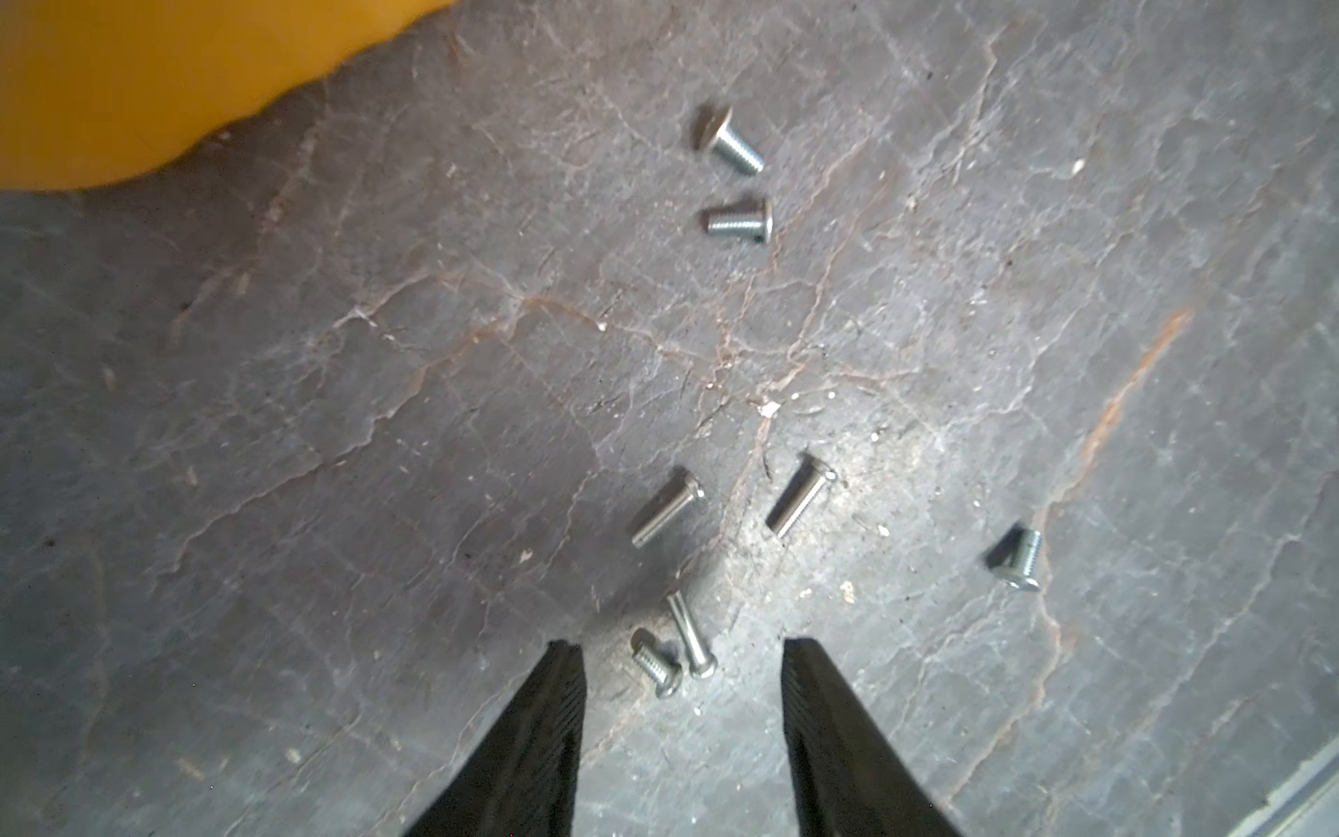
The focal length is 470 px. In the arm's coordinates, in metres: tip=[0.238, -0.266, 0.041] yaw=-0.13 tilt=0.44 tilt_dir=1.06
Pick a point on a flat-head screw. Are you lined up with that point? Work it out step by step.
Flat-head screw: at (736, 222)
Where the gripper would land: (657, 604)
Gap right in the picture ≈ 0.019 m
Gap up in the picture ≈ 0.090 m
Picture right, in the arm's axes = (cos(yaw), sin(yaw)) = (cos(-0.13), sin(-0.13)) = (0.992, -0.130)
Picture up, in the arm's axes = (-sin(yaw), cos(yaw)) = (0.130, 0.992)
Move = gap right · picture right + gap up · picture up = 0.019 · (0.992, -0.130) + 0.090 · (0.130, 0.992) = (0.031, 0.087) m
Target = tip + move = (0.238, -0.266) + (0.031, 0.087) = (0.269, -0.179) m
Distance to move = √(0.031² + 0.087²) = 0.092 m
Lined up (within 0.02 m)? 0.092 ≥ 0.02, so no
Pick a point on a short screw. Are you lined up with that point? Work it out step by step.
Short screw: at (1015, 570)
Where the gripper would land: (657, 604)
Gap right in the picture ≈ 0.106 m
Gap up in the picture ≈ 0.001 m
Picture right, in the arm's axes = (cos(yaw), sin(yaw)) = (cos(-0.13), sin(-0.13)) = (0.992, -0.130)
Picture up, in the arm's axes = (-sin(yaw), cos(yaw)) = (0.130, 0.992)
Move = gap right · picture right + gap up · picture up = 0.106 · (0.992, -0.130) + 0.001 · (0.130, 0.992) = (0.105, -0.013) m
Target = tip + move = (0.238, -0.266) + (0.105, -0.013) = (0.343, -0.279) m
Distance to move = √(0.105² + (-0.013)²) = 0.106 m
Lined up (within 0.02 m)? 0.106 ≥ 0.02, so no
